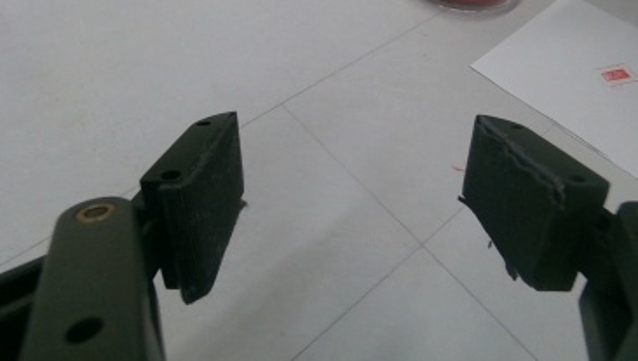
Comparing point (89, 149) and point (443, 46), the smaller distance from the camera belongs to point (89, 149).
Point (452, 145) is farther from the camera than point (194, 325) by 0.042 meters.
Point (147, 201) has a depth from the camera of 0.078 meters.
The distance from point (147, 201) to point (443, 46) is 0.182 meters.
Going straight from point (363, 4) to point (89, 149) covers 0.166 meters.
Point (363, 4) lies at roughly 0.223 meters from the camera.
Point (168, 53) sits 0.197 meters from the camera.
